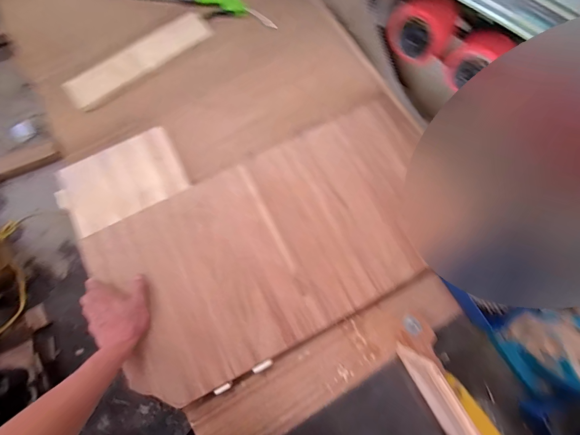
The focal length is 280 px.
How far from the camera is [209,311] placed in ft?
1.85

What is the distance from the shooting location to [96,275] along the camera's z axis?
559 millimetres

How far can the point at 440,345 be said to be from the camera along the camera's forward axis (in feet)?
1.96

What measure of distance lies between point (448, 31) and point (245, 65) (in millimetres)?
462

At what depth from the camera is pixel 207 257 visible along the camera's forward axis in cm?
58.3

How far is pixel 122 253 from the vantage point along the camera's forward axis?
0.58 m

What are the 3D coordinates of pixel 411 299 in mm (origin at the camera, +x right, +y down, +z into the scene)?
(255, 172, 585)

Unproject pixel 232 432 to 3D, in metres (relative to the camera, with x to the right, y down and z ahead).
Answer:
(-0.110, 0.412, 0.535)

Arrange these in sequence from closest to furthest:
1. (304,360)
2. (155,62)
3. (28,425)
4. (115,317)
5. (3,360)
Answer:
(28,425)
(115,317)
(304,360)
(155,62)
(3,360)

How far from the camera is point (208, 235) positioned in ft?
1.94

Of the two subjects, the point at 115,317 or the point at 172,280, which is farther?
the point at 172,280

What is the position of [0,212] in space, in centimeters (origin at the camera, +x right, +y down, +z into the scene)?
(-146.3, -2.4, 141.7)

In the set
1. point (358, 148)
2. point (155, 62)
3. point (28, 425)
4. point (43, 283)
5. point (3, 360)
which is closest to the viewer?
point (28, 425)

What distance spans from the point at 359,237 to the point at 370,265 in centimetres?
6.2

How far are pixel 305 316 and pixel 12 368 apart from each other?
49.48 inches

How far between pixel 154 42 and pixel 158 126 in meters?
0.26

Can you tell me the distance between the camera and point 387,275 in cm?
57.4

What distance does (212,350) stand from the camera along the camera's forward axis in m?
0.54

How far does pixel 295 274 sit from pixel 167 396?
32.5 centimetres

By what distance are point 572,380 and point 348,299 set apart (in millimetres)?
364

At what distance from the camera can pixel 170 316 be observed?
0.56 metres

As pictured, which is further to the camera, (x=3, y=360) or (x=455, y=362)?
(x=3, y=360)

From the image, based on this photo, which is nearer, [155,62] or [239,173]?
[239,173]
